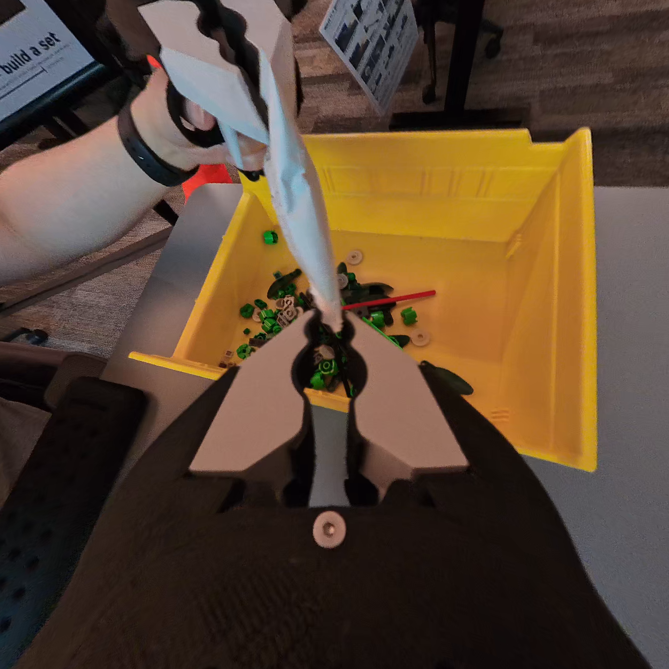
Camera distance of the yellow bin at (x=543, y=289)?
Its depth is about 195 mm.
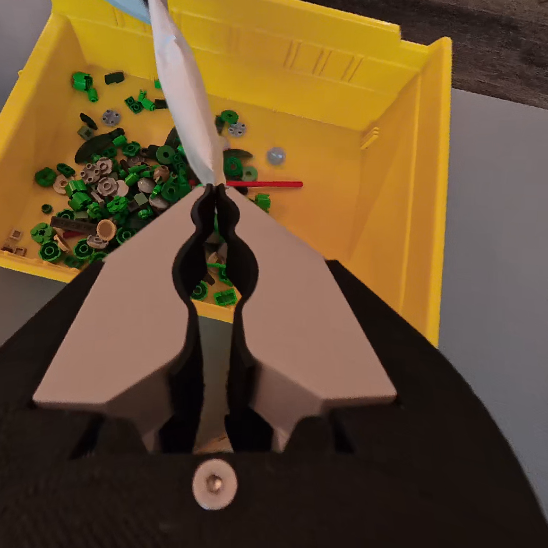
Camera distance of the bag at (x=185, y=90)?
Its depth is about 134 mm.
